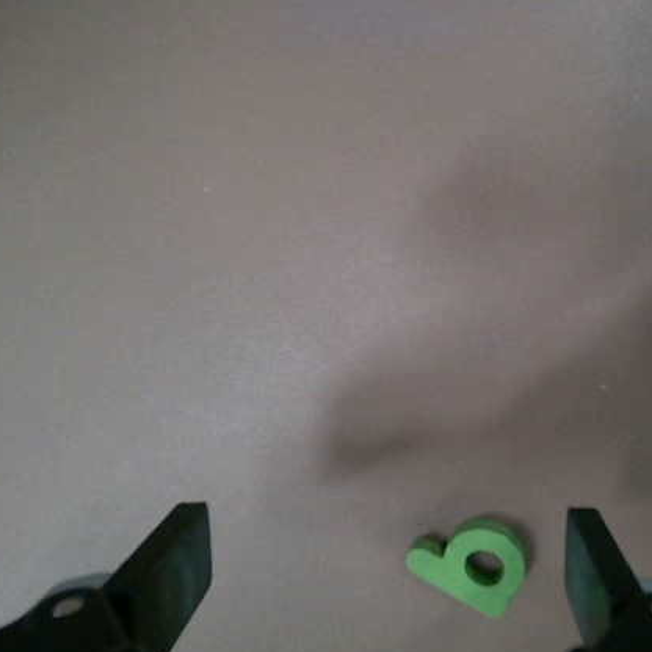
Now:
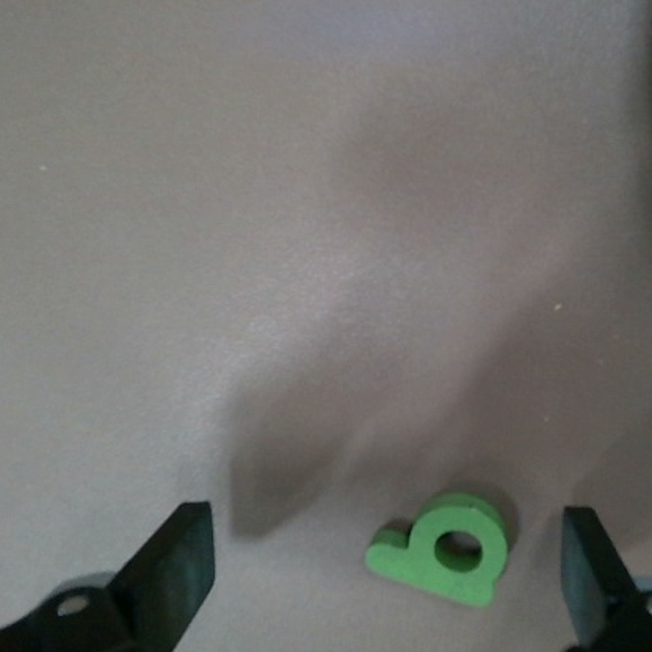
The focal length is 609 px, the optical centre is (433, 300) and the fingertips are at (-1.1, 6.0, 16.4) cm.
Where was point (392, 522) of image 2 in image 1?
[432, 534]
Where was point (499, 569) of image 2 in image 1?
[515, 589]
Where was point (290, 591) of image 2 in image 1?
[335, 573]
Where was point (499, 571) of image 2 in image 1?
[515, 590]
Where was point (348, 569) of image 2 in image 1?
[390, 565]
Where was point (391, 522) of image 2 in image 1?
[431, 534]
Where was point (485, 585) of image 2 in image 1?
[501, 600]
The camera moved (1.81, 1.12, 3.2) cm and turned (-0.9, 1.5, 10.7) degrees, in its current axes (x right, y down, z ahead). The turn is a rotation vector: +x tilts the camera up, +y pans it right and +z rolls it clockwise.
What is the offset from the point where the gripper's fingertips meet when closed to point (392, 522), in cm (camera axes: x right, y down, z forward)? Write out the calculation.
Same point in image 1: (432, 534)
Lens distortion: small
With the camera's turn undone = (432, 534) rotated by (0.9, -1.5, -10.7) degrees = (459, 521)
Disparity in x = 459 - 392 = 67 px
Pixels from centre = 459 - 433 = 26 px
Depth = (focal length · move right - pixels from centre · move ahead) / disparity = (609 · 1.81 - 26 · 3.2) / 67 = (1102.29 - 83.2) / 67 = 1019.09 / 67 = 15.2 cm
Right of the camera = (x - centre x) · depth / focal length = (392 - 433) · 15.2 / 609 = -1.0 cm
Down from the camera = (y - centre y) · depth / focal length = (522 - 300) · 15.2 / 609 = 5.5 cm
From the fingertips = (right, down, depth) - fingertips = (-1.0, 5.5, 15.2) - (-1.1, 6.0, 16.4) = (0.1, -0.5, -1.2) cm
Would closing now pinch that exact spot? yes
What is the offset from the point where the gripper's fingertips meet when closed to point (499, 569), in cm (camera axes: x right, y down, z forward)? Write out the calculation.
Same point in image 1: (515, 589)
Lens distortion: small
With the camera's turn undone = (515, 589) rotated by (0.9, -1.5, -10.7) degrees = (549, 558)
Disparity in x = 549 - 499 = 50 px
Pixels from centre = 549 - 433 = 116 px
Depth = (focal length · move right - pixels from centre · move ahead) / disparity = (609 · 1.81 - 116 · 3.2) / 50 = (1102.29 - 371.2) / 50 = 731.09 / 50 = 14.6 cm
Right of the camera = (x - centre x) · depth / focal length = (499 - 433) · 14.6 / 609 = 1.6 cm
Down from the camera = (y - centre y) · depth / focal length = (569 - 300) · 14.6 / 609 = 6.4 cm
From the fingertips = (right, down, depth) - fingertips = (1.6, 6.4, 14.6) - (-1.1, 6.0, 16.4) = (2.7, 0.4, -1.8) cm
Would closing now pinch that exact spot? maybe
